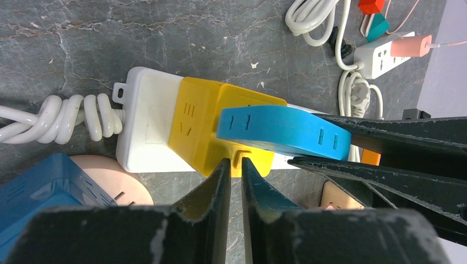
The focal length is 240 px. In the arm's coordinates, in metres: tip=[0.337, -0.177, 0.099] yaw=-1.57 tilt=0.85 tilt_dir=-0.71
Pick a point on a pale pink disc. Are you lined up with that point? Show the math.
Pale pink disc: at (118, 184)
Going straight down, the gripper lands at: (174, 131)
Gap right in the image ≈ -0.057 m
Gap up in the image ≈ -0.025 m
Image right, in the arm's axes = (cos(yaw), sin(yaw)) = (cos(-1.57), sin(-1.57)) = (0.001, -1.000)
Image up, in the arm's axes = (-sin(yaw), cos(yaw)) = (1.000, 0.001)
Move = gap right × image right + gap up × image up = -0.057 × (0.001, -1.000) + (-0.025) × (1.000, 0.001) = (-0.025, 0.057) m
Target = tip + move = (0.337, -0.177) + (-0.025, 0.057) = (0.312, -0.120) m
Distance to move = √((-0.025)² + 0.057²) = 0.062 m
Lined up (within 0.02 m)? 0.062 ≥ 0.02, so no
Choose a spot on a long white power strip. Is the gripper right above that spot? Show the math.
Long white power strip: at (146, 117)
Going straight down, the gripper lands at: (174, 131)
Gap right in the image ≈ -0.033 m
Gap up in the image ≈ 0.022 m
Image right, in the arm's axes = (cos(yaw), sin(yaw)) = (cos(-1.57), sin(-1.57)) = (0.001, -1.000)
Image up, in the arm's axes = (-sin(yaw), cos(yaw)) = (1.000, 0.001)
Move = gap right × image right + gap up × image up = -0.033 × (0.001, -1.000) + 0.022 × (1.000, 0.001) = (0.022, 0.033) m
Target = tip + move = (0.337, -0.177) + (0.022, 0.033) = (0.359, -0.144) m
Distance to move = √(0.022² + 0.033²) = 0.040 m
Lined up (within 0.02 m)? 0.040 ≥ 0.02, so no
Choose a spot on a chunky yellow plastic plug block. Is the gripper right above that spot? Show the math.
Chunky yellow plastic plug block: at (199, 129)
Going straight down, the gripper lands at: (174, 131)
Gap right in the image ≈ -0.014 m (as if seen from straight overhead; perspective puts the point's pixel right of the landing spot)
Gap up in the image ≈ 0.019 m
Image right, in the arm's axes = (cos(yaw), sin(yaw)) = (cos(-1.57), sin(-1.57)) = (0.001, -1.000)
Image up, in the arm's axes = (-sin(yaw), cos(yaw)) = (1.000, 0.001)
Move = gap right × image right + gap up × image up = -0.014 × (0.001, -1.000) + 0.019 × (1.000, 0.001) = (0.019, 0.014) m
Target = tip + move = (0.337, -0.177) + (0.019, 0.014) = (0.356, -0.163) m
Distance to move = √(0.019² + 0.014²) = 0.024 m
Lined up (within 0.02 m)? 0.024 ≥ 0.02, so no
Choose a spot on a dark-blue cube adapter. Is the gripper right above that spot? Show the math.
Dark-blue cube adapter: at (38, 184)
Going straight down, the gripper lands at: (174, 131)
Gap right in the image ≈ -0.096 m
Gap up in the image ≈ 0.005 m (as if seen from straight overhead; perspective puts the point's pixel below the landing spot)
Image right, in the arm's axes = (cos(yaw), sin(yaw)) = (cos(-1.57), sin(-1.57)) = (0.001, -1.000)
Image up, in the arm's axes = (-sin(yaw), cos(yaw)) = (1.000, 0.001)
Move = gap right × image right + gap up × image up = -0.096 × (0.001, -1.000) + 0.005 × (1.000, 0.001) = (0.005, 0.096) m
Target = tip + move = (0.337, -0.177) + (0.005, 0.096) = (0.342, -0.081) m
Distance to move = √(0.005² + 0.096²) = 0.096 m
Lined up (within 0.02 m)? 0.096 ≥ 0.02, so no
